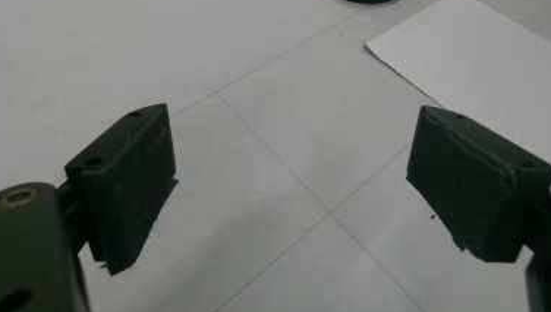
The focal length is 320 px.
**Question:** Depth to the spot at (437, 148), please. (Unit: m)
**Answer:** ~0.090 m

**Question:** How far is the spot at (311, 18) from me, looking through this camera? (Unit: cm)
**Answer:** ~21.8 cm

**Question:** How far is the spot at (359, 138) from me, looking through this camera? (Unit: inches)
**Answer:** ~6.7 in

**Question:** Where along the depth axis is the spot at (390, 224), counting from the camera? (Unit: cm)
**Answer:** ~14.6 cm

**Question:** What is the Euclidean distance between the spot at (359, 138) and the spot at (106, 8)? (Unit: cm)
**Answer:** ~18.9 cm

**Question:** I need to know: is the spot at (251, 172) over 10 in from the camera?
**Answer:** No

